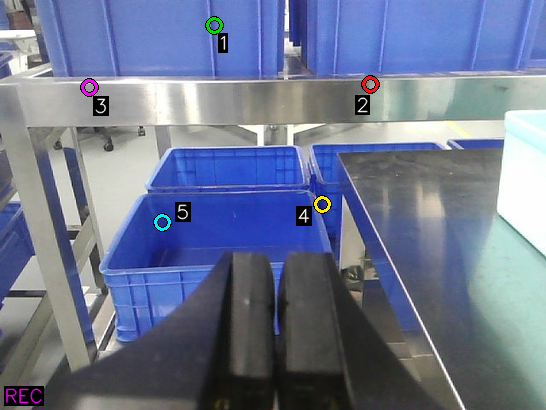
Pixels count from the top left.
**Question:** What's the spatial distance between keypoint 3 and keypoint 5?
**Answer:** Around 0.533 m, point to point.

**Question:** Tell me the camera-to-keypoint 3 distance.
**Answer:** That's 0.552 m.

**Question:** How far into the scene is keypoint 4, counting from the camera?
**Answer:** Keypoint 4 sits about 1.029 m away.

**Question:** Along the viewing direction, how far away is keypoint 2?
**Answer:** About 0.564 m.

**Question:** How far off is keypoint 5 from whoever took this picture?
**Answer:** About 1.039 m from the camera.

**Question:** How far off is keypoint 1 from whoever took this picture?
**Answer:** Roughly 0.568 m.

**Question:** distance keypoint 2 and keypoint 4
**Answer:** I'd say 0.498 m.

